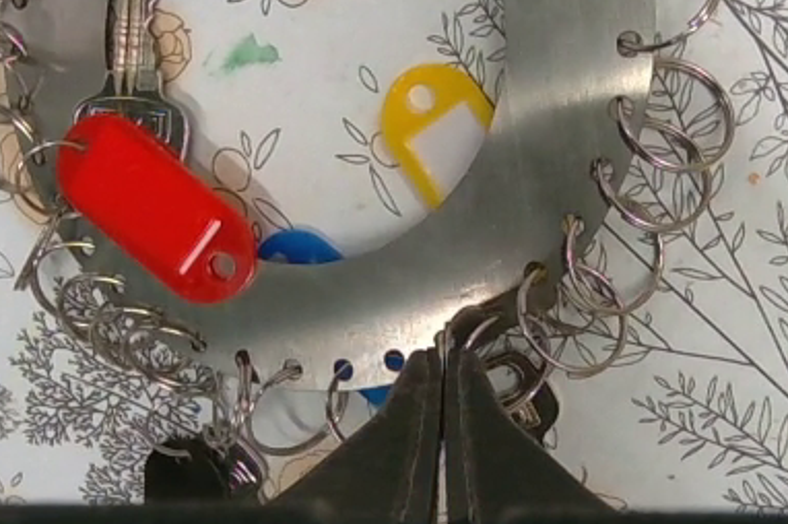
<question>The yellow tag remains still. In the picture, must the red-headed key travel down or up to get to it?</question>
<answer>up</answer>
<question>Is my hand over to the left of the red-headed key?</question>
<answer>nope</answer>
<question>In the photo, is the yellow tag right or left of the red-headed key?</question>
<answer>right</answer>
